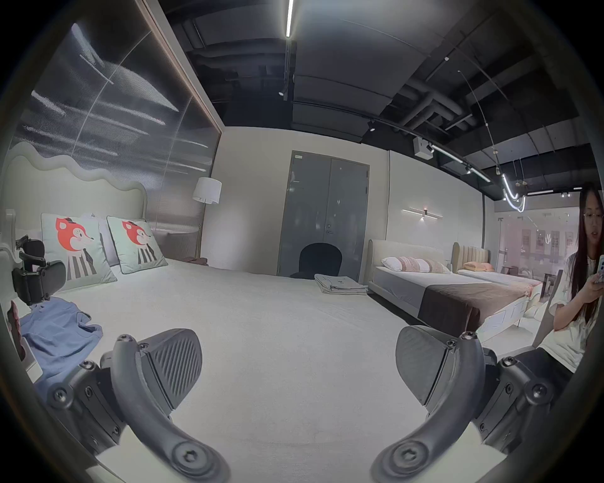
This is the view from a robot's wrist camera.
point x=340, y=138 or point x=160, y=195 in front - point x=160, y=195
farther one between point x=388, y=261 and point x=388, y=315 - point x=388, y=261
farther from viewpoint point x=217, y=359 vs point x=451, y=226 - point x=451, y=226
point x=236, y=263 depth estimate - 2.84 metres
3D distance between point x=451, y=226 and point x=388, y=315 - 3.94 metres
